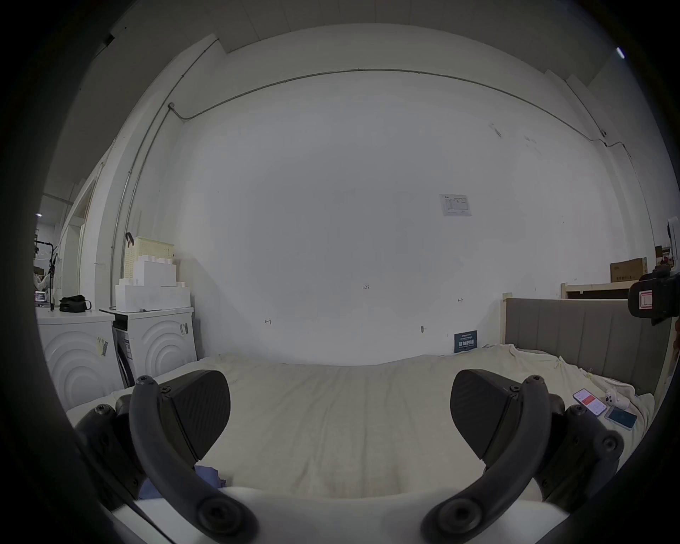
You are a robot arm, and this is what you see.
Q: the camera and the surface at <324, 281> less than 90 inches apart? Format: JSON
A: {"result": true}
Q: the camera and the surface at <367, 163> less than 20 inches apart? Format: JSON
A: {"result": false}
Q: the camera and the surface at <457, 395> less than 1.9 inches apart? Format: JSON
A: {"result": false}
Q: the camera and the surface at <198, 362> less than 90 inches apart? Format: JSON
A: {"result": true}
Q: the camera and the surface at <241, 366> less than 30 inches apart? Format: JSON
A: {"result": false}
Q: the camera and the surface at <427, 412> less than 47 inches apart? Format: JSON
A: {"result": true}
